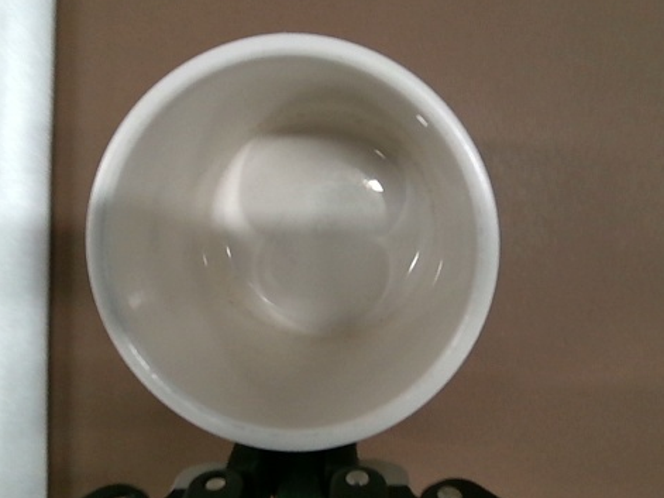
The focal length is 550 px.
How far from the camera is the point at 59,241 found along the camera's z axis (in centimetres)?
22.4

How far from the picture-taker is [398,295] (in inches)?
7.69

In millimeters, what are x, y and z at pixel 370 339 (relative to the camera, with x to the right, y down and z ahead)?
(13, 31, 191)

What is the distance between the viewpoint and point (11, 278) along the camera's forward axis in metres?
0.223

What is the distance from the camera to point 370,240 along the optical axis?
19.5cm

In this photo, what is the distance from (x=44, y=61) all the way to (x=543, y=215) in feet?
0.691

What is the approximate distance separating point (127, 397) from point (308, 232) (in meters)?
0.106

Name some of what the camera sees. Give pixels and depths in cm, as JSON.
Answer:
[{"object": "empty mug", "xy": [293, 237], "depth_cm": 19.4}]

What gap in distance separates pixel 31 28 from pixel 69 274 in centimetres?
10.0

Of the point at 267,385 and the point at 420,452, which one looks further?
the point at 420,452

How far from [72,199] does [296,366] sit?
12.1 centimetres

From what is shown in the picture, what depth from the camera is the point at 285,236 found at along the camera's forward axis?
19.4cm

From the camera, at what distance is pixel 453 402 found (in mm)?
223

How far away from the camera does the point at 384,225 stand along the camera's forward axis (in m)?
0.194

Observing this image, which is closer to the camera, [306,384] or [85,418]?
[306,384]

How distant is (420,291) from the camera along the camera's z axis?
7.45 inches

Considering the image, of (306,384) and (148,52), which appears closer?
(306,384)

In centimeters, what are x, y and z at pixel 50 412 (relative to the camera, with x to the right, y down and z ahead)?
(-11.7, 6.8, 22.8)
